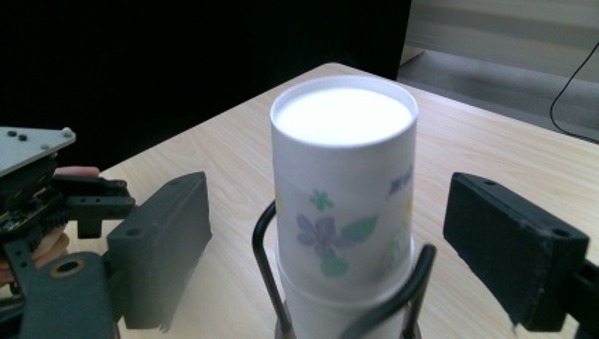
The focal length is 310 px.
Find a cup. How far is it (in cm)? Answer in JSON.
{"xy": [338, 257], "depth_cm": 12.3}
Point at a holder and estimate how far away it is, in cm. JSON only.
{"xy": [408, 298], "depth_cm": 12.4}
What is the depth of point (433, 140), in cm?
40.2
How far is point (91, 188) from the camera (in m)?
0.255
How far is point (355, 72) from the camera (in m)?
0.577
